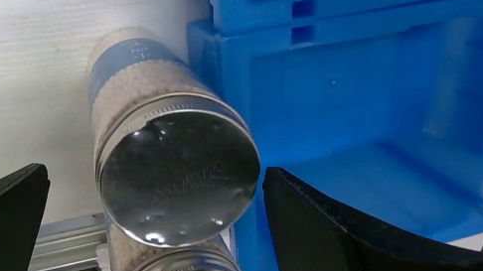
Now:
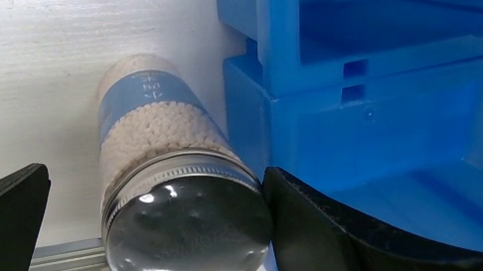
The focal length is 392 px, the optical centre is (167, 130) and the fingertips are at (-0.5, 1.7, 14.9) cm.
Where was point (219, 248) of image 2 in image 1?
[208, 186]
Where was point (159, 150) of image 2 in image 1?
[147, 96]
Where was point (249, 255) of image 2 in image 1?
[238, 193]
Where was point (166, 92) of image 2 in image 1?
[153, 53]
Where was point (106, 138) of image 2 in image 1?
[97, 97]
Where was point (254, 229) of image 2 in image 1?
[242, 166]
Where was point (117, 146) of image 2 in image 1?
[108, 99]
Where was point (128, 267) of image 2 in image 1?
[123, 208]
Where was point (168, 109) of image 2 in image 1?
[155, 65]
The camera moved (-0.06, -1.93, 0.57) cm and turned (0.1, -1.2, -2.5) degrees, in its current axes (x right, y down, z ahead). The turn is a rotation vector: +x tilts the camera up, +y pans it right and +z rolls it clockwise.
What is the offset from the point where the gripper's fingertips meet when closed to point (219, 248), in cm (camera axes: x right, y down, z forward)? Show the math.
Same point in image 1: (208, 186)
Lens distortion: small
With the camera's turn undone = (208, 186) rotated by (-0.1, 1.2, 2.5) degrees = (214, 189)
Shift in y = 189 - 248 = -59 px
Pixels from centre = 189 - 130 = 59 px
Depth = (focal length * move down - pixels from centre * move ahead) / shift = (392 * (-1.93) - 59 * 0.57) / (-59) = (-756.56 - 33.63) / (-59) = -790.19 / (-59) = 13.4 cm
Right of the camera = (x - centre x) * depth / focal length = (219 - 167) * 13.4 / 392 = 1.8 cm
Down from the camera = (y - centre y) * depth / focal length = (248 - 130) * 13.4 / 392 = 4.0 cm
Offset = (right, down, depth) - fingertips = (1.8, 4.0, 13.4) - (-0.5, 1.7, 14.9) = (2.3, 2.3, -1.5) cm
Would the fingertips close on that exact spot? maybe
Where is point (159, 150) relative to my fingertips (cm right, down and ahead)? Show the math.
Same point in image 1: (147, 96)
Lens distortion: small
With the camera's turn undone = (147, 96) rotated by (-0.1, 1.2, 2.5) degrees = (157, 96)
Shift in y = 96 - 150 = -54 px
Pixels from centre = 96 - 130 = -34 px
Depth = (focal length * move down - pixels from centre * move ahead) / shift = (392 * (-1.93) - (-34) * 0.57) / (-54) = (-756.56 - (-19.38)) / (-54) = -737.18 / (-54) = 13.7 cm
Right of the camera = (x - centre x) * depth / focal length = (159 - 167) * 13.7 / 392 = -0.3 cm
Down from the camera = (y - centre y) * depth / focal length = (150 - 130) * 13.7 / 392 = 0.7 cm
Offset = (right, down, depth) - fingertips = (-0.3, 0.7, 13.7) - (-0.5, 1.7, 14.9) = (0.2, -1.0, -1.2) cm
Would the fingertips close on that exact spot? maybe
